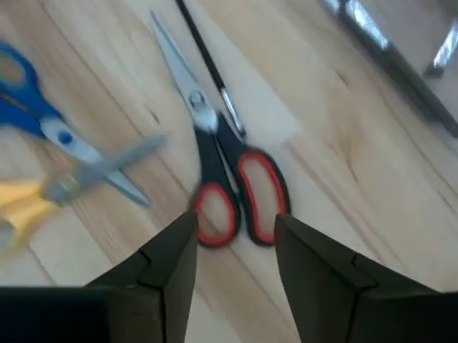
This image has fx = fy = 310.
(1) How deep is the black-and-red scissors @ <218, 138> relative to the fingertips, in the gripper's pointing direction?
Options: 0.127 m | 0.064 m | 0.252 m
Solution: 0.127 m
